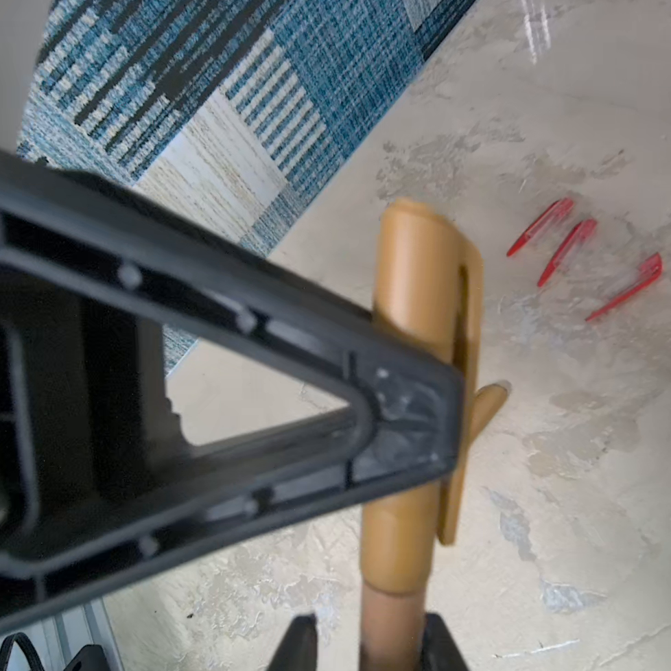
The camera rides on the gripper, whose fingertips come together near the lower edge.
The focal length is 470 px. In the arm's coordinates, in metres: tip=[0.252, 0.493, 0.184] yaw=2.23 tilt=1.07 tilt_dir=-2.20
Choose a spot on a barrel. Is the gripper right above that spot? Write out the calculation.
Barrel: at (387, 661)
Going straight down, the gripper lands at: (360, 648)
Offset right in the picture ≈ 0.008 m
Offset up in the picture ≈ -0.003 m
Picture right, in the arm's axes = (cos(yaw), sin(yaw)) = (cos(2.23), sin(2.23)) = (-0.612, 0.790)
Picture up, in the arm's axes = (-sin(yaw), cos(yaw)) = (-0.790, -0.612)
Move = offset right × picture right + offset up × picture up = 0.008 × (-0.612, 0.790) + (-0.003) × (-0.790, -0.612) = (-0.003, 0.008) m
Target = tip + move = (0.252, 0.493) + (-0.003, 0.008) = (0.249, 0.501) m
Distance to move = √((-0.003)² + 0.008²) = 0.009 m
Lined up (within 0.02 m)? 0.009 < 0.02, so yes
